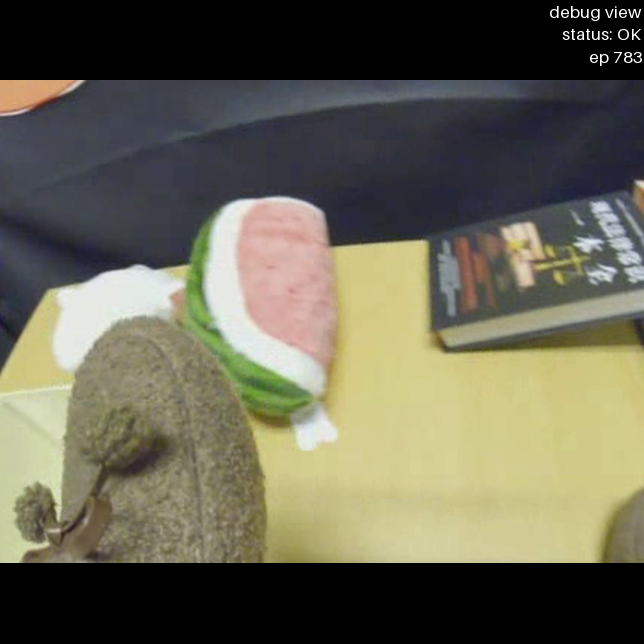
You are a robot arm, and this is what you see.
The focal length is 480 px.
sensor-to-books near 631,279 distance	38.6 cm
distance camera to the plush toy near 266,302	43.3 cm
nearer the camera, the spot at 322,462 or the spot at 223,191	The spot at 322,462
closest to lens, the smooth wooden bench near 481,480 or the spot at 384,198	The smooth wooden bench near 481,480
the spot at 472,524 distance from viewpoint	34.9 cm
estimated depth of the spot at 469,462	39.5 cm
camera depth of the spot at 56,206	73.2 cm
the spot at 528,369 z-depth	45.6 cm
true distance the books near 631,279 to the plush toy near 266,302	34.9 cm
